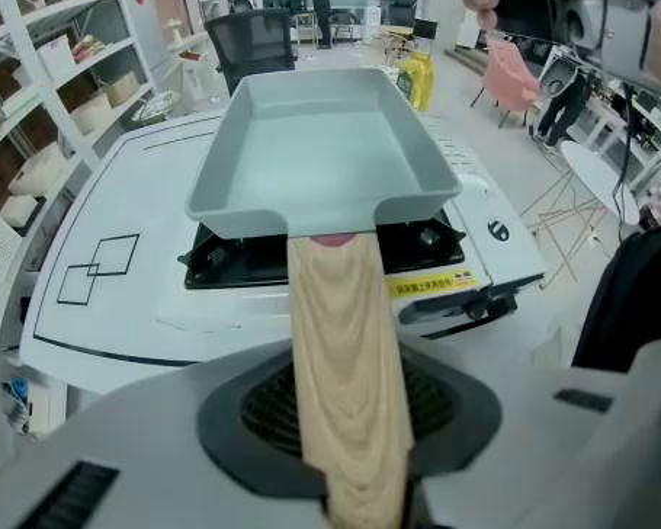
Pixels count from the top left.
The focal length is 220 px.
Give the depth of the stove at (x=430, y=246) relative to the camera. I'd say 164 mm.
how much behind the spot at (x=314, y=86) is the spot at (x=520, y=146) 1450 mm behind.
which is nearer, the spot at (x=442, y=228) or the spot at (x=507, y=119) The spot at (x=442, y=228) is in front.
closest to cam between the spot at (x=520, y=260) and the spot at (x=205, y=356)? The spot at (x=520, y=260), by the look of it.
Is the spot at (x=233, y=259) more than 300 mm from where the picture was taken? no
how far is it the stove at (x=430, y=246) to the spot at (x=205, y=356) 239 mm or so.
